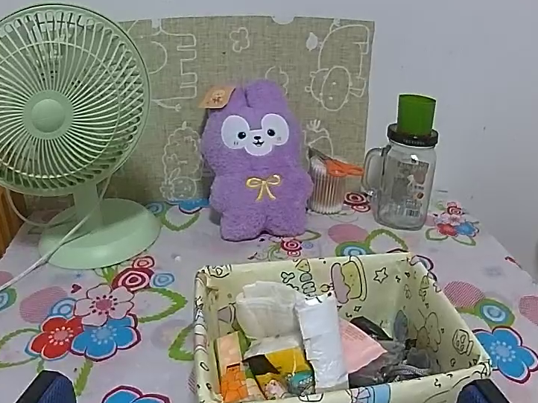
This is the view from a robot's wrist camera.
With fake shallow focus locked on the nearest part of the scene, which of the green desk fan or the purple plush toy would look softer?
the purple plush toy
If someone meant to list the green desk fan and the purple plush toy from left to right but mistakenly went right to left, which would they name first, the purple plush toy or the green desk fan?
the purple plush toy
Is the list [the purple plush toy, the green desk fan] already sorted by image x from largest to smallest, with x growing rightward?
yes
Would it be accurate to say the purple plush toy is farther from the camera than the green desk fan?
yes
